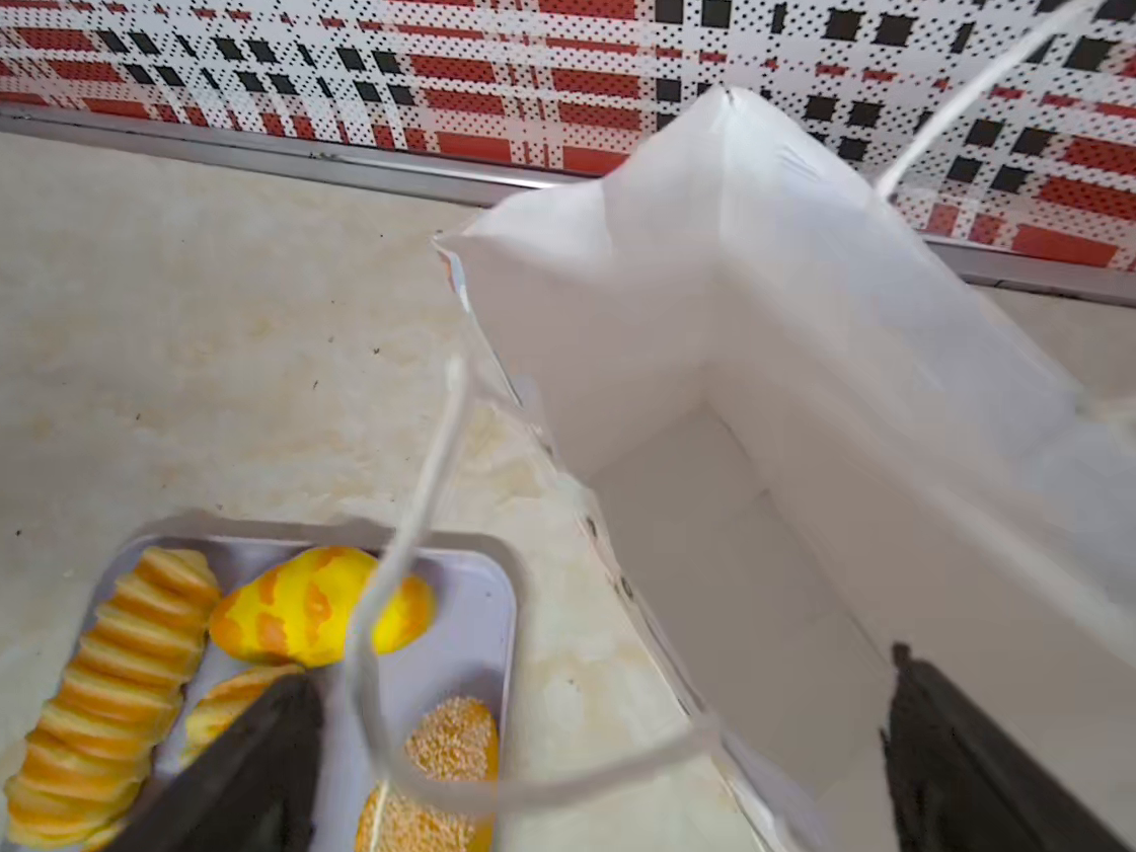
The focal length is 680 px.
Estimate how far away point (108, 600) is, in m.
0.395
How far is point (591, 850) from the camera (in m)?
0.357
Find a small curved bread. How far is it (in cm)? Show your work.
Location: (111, 707)
Edges: (63, 674), (168, 730)
Apparent size = sqrt((168 - 63)**2 + (730 - 674)**2) = 119 px
Actual size ~ 6.2 cm
Distance = focal length * actual size / apparent size = 680 * 6.2 / 119 = 35.4 cm
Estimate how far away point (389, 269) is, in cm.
52.9
